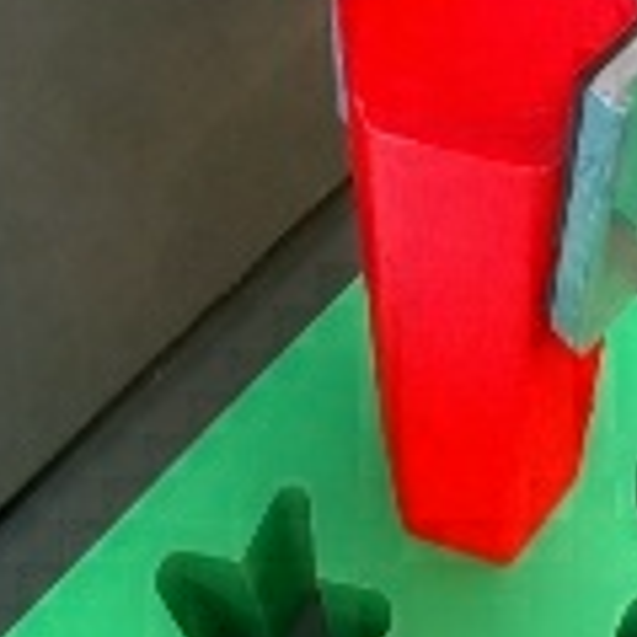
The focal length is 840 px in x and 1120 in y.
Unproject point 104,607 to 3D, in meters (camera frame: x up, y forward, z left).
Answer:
(-0.051, 0.202, 0.050)

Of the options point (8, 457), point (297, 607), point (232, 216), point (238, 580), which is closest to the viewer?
point (238, 580)

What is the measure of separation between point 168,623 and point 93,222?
0.11m

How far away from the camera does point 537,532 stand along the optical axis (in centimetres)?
19.5

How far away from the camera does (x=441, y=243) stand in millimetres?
126

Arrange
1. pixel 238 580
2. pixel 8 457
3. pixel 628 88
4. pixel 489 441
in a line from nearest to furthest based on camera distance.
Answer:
1. pixel 628 88
2. pixel 489 441
3. pixel 238 580
4. pixel 8 457

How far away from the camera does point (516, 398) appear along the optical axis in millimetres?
144

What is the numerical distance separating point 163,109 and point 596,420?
0.16m

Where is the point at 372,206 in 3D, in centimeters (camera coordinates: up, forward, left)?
(1.3, 13.0, -0.8)

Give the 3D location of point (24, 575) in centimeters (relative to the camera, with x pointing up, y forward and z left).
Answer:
(-5.9, 26.5, 8.8)

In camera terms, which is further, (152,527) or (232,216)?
(232,216)

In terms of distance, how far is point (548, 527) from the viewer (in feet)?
0.64

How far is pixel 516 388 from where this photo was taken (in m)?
0.14

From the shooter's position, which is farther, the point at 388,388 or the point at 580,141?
the point at 388,388

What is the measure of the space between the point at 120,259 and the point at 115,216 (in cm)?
1.0

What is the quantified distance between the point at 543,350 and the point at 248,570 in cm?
9.6

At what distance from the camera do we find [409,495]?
0.18 meters

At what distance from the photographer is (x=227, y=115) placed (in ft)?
0.95

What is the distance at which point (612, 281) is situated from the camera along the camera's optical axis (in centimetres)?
12.0

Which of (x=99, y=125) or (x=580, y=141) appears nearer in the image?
(x=580, y=141)

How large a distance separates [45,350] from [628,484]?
0.18m

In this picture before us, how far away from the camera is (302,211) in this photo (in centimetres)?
30.2
